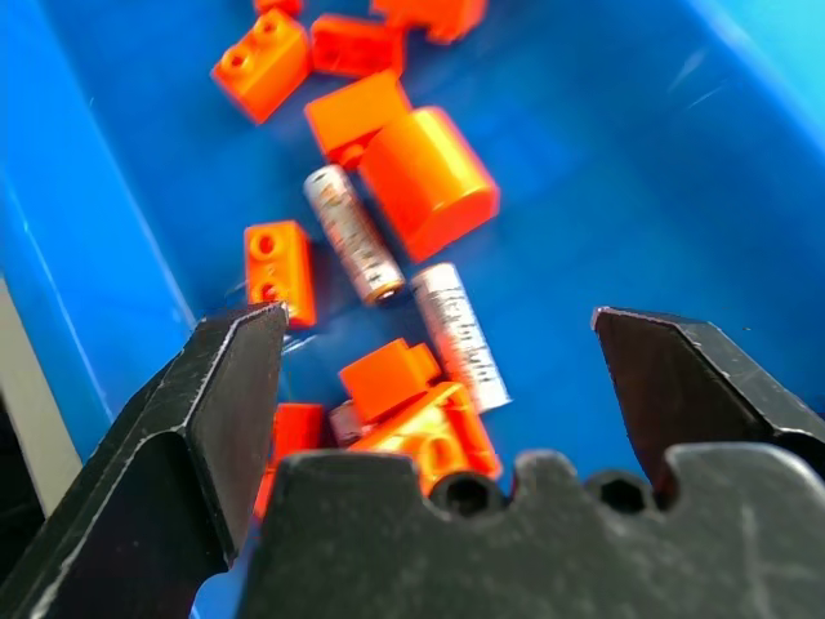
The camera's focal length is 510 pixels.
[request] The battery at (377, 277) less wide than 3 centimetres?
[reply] Yes.
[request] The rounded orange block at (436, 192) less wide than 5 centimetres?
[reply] Yes.
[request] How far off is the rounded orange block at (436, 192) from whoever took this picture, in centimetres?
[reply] It's roughly 14.2 centimetres from the lens.
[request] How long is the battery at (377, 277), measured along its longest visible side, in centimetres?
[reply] close to 4.7 centimetres
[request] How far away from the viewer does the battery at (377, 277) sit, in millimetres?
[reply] About 158 millimetres.
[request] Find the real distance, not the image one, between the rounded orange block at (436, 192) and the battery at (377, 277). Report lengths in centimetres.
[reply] It comes to 3.3 centimetres.
